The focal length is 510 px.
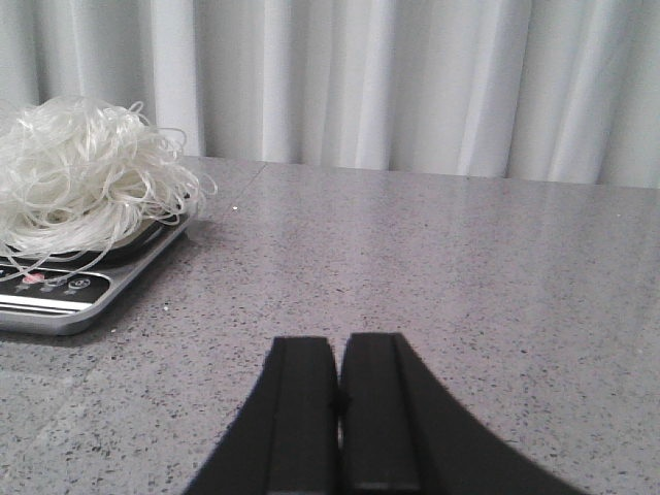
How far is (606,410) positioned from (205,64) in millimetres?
606

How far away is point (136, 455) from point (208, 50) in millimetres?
572

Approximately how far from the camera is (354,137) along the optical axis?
0.70 meters

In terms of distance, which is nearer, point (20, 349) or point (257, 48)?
point (20, 349)

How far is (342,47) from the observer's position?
0.66 m

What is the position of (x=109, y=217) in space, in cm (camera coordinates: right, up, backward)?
(-14.3, 1.2, -33.7)

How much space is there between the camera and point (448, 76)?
658 millimetres

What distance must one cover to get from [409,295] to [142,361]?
185 millimetres

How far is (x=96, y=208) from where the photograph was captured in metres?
0.34

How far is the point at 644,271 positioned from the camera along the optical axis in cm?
43.0

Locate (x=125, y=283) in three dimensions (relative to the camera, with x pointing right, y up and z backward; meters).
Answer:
(-0.126, -0.030, -0.318)

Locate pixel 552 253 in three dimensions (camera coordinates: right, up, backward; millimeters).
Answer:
(201, -16, -457)

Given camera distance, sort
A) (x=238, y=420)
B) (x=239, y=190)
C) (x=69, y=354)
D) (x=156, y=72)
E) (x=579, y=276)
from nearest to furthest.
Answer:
(x=238, y=420) < (x=69, y=354) < (x=579, y=276) < (x=239, y=190) < (x=156, y=72)

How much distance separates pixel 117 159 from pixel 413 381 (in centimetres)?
31.3

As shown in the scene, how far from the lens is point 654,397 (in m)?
0.28

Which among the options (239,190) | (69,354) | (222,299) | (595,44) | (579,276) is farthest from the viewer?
(595,44)

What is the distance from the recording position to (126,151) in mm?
354

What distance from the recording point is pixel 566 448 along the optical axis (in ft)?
0.78

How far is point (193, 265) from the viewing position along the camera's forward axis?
391 millimetres

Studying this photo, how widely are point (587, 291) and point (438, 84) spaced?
36.6cm

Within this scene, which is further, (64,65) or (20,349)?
(64,65)

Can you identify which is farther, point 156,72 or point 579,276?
point 156,72

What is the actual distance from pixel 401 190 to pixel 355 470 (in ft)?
1.83
